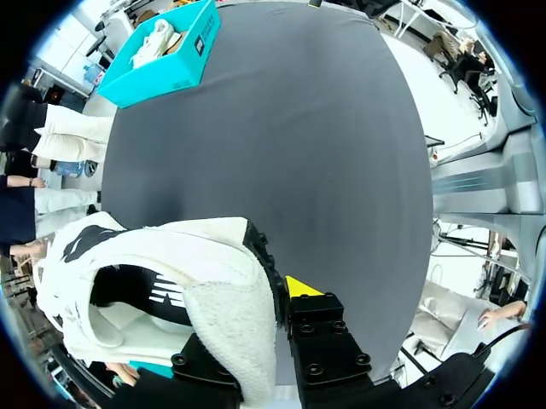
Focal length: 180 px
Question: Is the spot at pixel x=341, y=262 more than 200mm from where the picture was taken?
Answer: yes

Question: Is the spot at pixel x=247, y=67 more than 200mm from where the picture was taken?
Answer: yes

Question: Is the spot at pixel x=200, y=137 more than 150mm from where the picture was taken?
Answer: yes

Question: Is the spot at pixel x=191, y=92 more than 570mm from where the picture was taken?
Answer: no

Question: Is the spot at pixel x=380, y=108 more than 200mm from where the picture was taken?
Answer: yes

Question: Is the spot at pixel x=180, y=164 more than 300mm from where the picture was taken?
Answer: yes

